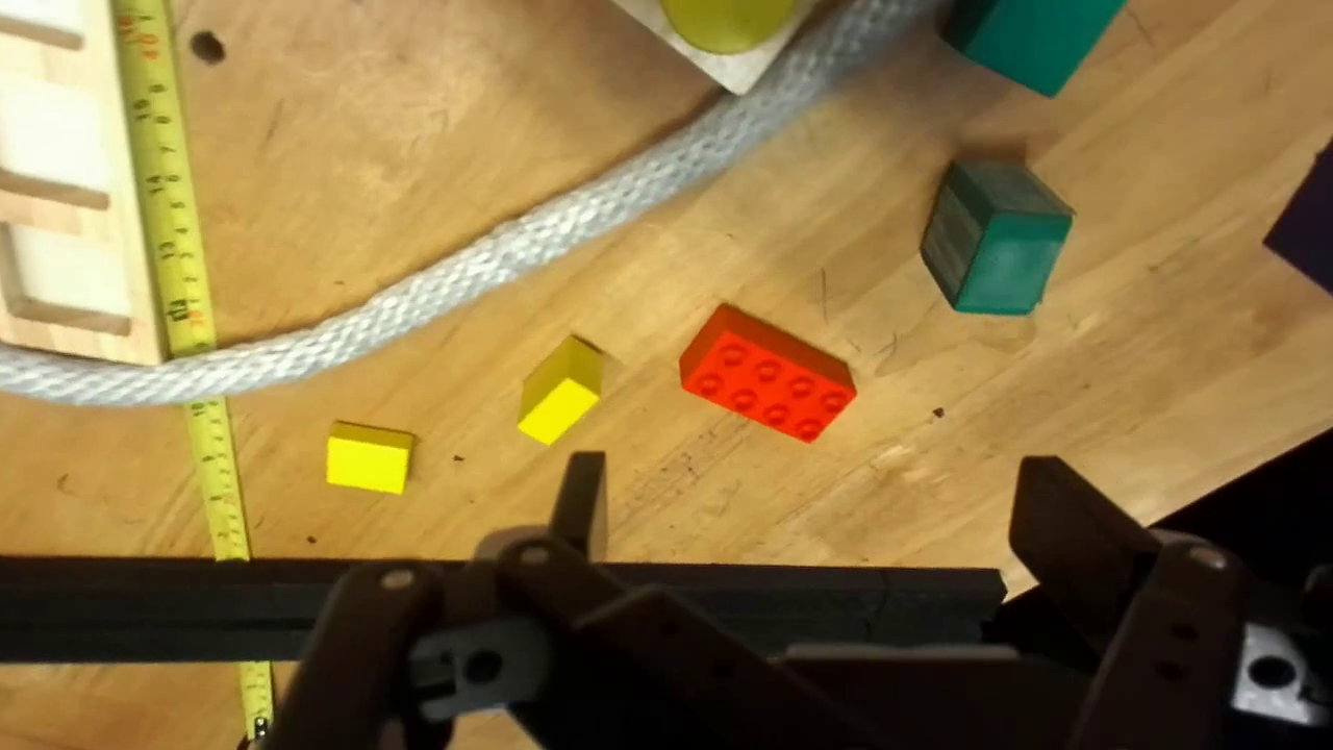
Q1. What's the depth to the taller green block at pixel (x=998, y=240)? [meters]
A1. 0.238

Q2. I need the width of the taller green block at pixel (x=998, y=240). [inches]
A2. 1.8

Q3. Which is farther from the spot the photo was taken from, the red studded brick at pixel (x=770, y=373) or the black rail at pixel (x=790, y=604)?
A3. black rail

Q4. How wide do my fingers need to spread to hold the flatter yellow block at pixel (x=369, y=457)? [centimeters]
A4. 3.4

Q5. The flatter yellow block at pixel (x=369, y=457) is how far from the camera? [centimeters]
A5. 32.3

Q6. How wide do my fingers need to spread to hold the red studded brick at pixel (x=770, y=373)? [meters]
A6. 0.037

